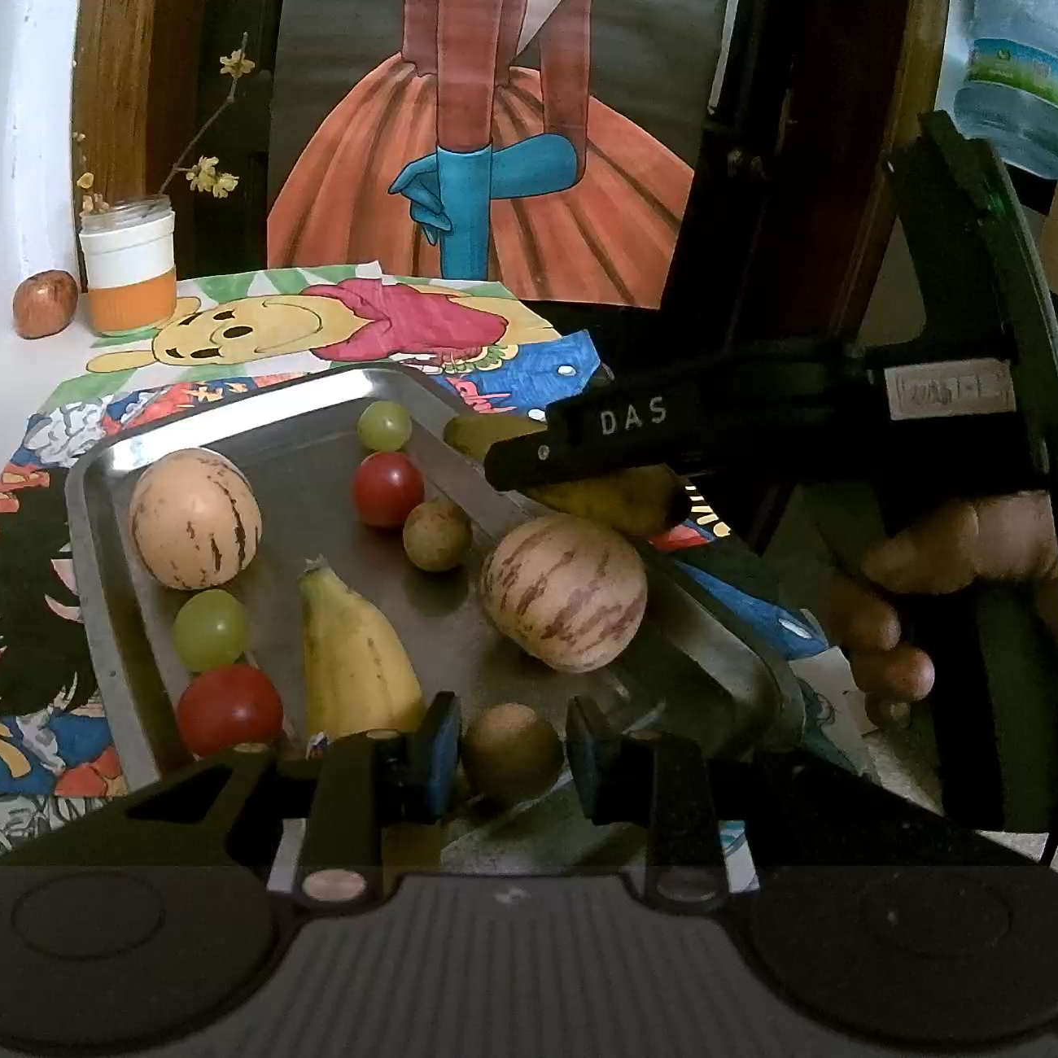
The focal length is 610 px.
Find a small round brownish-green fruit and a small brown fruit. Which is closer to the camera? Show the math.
Small round brownish-green fruit: at (435, 534), depth ~ 22.2 cm
Small brown fruit: at (46, 295), depth ~ 36.7 cm
Compare the depths: 22.2 < 36.7
Closer: small round brownish-green fruit
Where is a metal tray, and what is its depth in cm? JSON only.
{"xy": [692, 674], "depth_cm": 20.9}
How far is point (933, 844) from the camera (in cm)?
5.7
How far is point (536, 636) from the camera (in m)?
0.180
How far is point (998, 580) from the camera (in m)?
0.110
